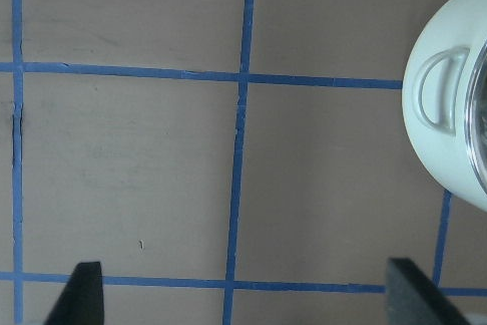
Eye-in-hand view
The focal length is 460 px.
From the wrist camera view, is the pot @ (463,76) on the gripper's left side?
no
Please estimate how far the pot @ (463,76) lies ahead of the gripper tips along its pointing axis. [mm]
230 mm
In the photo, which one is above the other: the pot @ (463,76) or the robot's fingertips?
the pot @ (463,76)
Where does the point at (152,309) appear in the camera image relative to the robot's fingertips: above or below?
below
